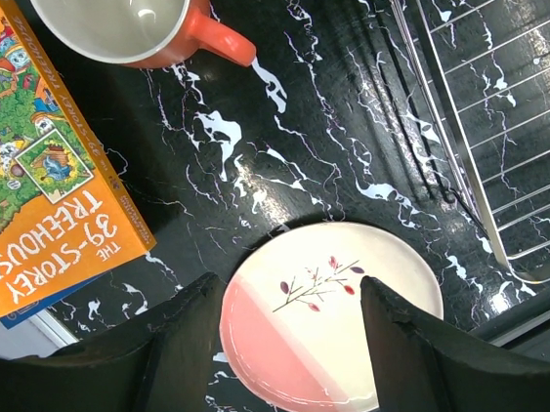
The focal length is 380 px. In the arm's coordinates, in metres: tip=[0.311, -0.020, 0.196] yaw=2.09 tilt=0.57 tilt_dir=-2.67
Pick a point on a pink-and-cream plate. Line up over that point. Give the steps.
Pink-and-cream plate: pixel (292, 332)
Going straight down, the gripper lands at: (288, 192)
Error right in the picture ≈ 0.005 m
Error up in the picture ≈ -0.135 m
Picture right, in the arm's axes = (cos(yaw), sin(yaw)) = (cos(2.09), sin(2.09)) = (-0.496, 0.868)
Picture up, in the arm's axes = (-sin(yaw), cos(yaw)) = (-0.868, -0.496)
Move = error right · picture right + error up · picture up = 0.005 · (-0.496, 0.868) + (-0.135) · (-0.868, -0.496) = (0.115, 0.071) m
New position = tip + move = (0.311, -0.020) + (0.115, 0.071) = (0.426, 0.051) m
Distance to move = √(0.115² + 0.071²) = 0.135 m
Lined up already (within 0.02 m)? 0.135 ≥ 0.02, so no
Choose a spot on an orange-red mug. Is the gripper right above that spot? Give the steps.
Orange-red mug: pixel (143, 31)
Going straight down, the gripper lands at: (288, 192)
Error right in the picture ≈ -0.108 m
Error up in the picture ≈ 0.121 m
Picture right, in the arm's axes = (cos(yaw), sin(yaw)) = (cos(2.09), sin(2.09)) = (-0.496, 0.868)
Picture up, in the arm's axes = (-sin(yaw), cos(yaw)) = (-0.868, -0.496)
Move = error right · picture right + error up · picture up = -0.108 · (-0.496, 0.868) + 0.121 · (-0.868, -0.496) = (-0.051, -0.154) m
New position = tip + move = (0.311, -0.020) + (-0.051, -0.154) = (0.260, -0.174) m
Distance to move = √((-0.051)² + (-0.154)²) = 0.162 m
Lined up (within 0.02 m)? 0.162 ≥ 0.02, so no
